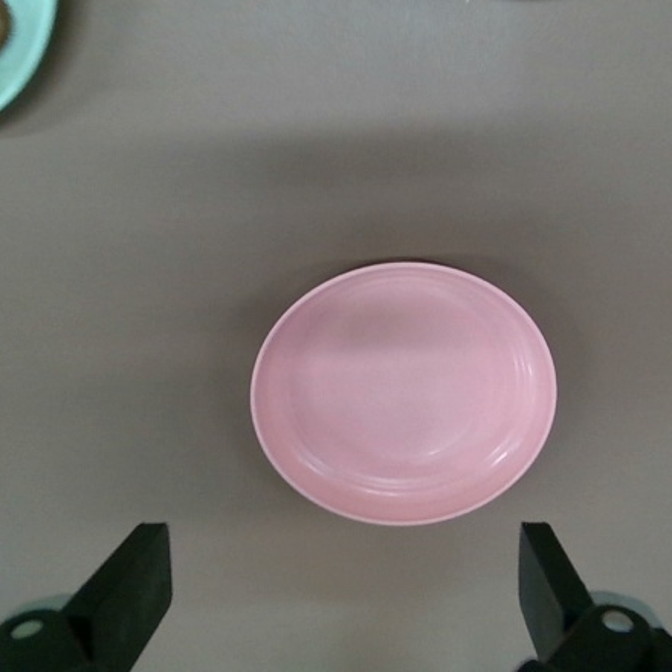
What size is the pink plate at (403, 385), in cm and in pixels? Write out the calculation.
True size ≈ 19.7 cm
Opposite edges: (251, 394), (555, 394)
Size in the image = 555 − 251 = 304 px
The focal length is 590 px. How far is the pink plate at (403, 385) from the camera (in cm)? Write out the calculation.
Depth = focal length × true size ÷ size in the image = 590 × 19.7 ÷ 304 = 38.2 cm
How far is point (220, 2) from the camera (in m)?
0.31
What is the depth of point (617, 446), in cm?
42.9
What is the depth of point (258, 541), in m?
0.46
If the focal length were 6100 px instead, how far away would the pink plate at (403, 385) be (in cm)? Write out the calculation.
Depth = focal length × true size ÷ size in the image = 6100 × 19.7 ÷ 304 = 395.3 cm
